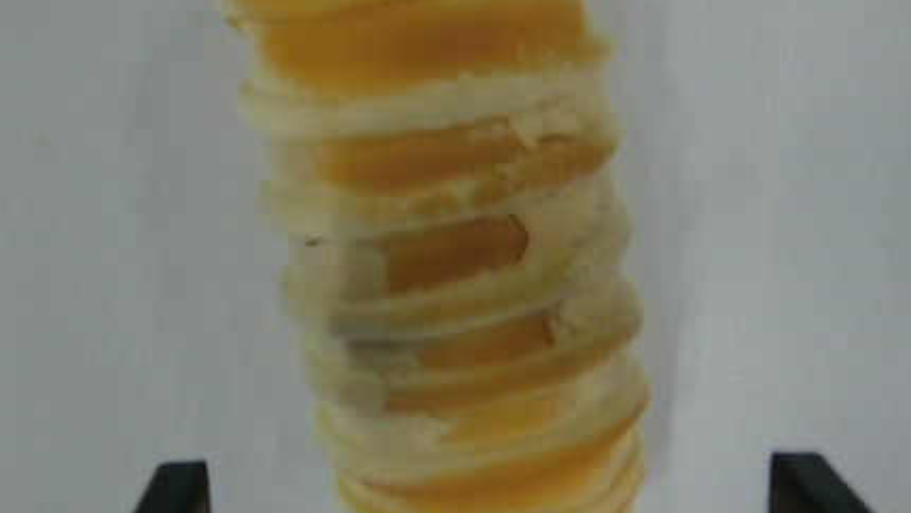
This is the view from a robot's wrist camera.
What vertical correction in the tool frame aligns the tool tip with the plate near column 32, row 251?

Roughly 0.029 m up.

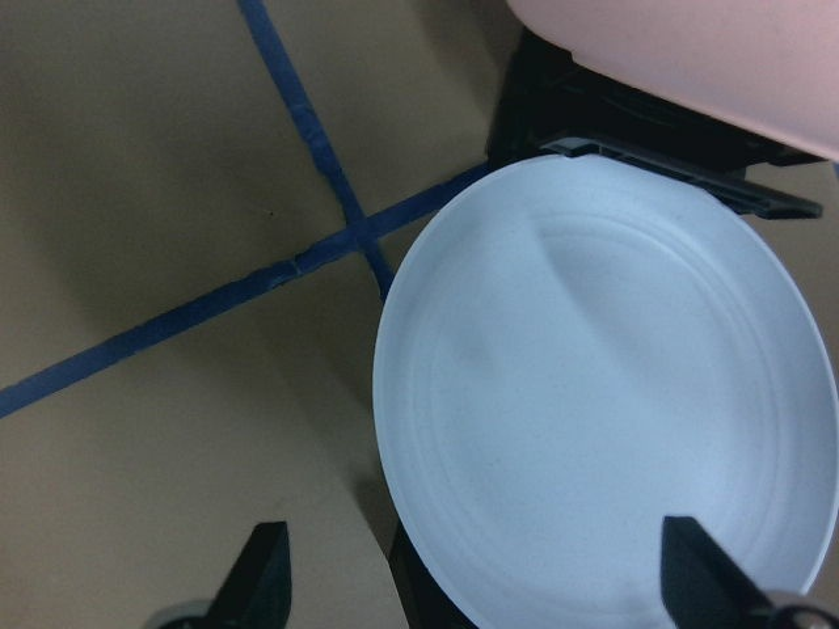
What vertical correction in the tool frame aligns the tool tip with the plate near column 601, row 357?

Roughly 0.030 m up.

